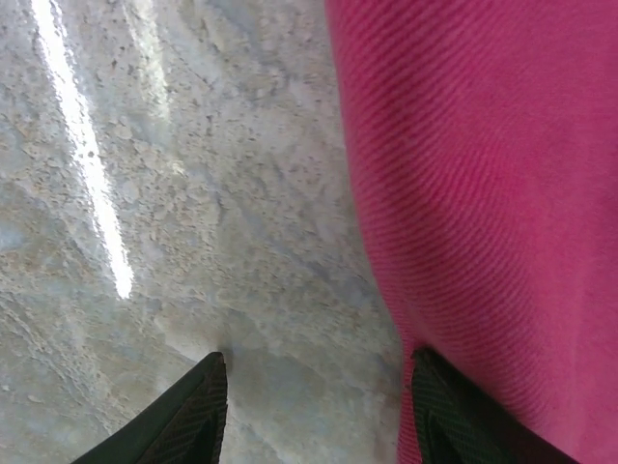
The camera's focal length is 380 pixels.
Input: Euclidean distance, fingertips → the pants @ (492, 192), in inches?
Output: I estimate 2.3 inches.
